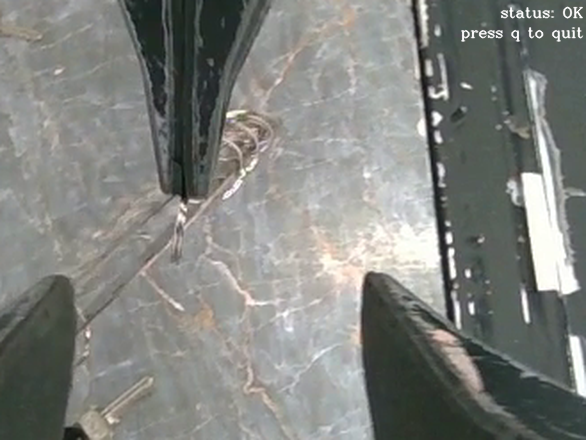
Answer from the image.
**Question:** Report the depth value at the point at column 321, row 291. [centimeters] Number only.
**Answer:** 43.9

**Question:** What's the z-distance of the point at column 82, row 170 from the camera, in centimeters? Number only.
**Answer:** 45.3

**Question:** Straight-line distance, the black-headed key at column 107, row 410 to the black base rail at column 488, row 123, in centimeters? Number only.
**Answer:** 27.7

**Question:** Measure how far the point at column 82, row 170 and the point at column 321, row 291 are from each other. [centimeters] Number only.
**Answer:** 15.9

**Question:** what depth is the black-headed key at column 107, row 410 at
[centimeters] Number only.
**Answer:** 41.5

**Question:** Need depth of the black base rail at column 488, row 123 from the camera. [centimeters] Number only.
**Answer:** 47.1

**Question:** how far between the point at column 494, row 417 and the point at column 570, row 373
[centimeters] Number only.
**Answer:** 37.3

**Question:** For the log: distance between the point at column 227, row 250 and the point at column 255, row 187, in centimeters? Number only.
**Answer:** 4.1

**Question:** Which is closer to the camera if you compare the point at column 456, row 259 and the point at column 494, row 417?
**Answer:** point at column 494, row 417

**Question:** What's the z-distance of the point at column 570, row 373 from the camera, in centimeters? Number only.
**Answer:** 43.0

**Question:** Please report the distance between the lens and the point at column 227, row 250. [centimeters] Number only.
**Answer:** 44.3

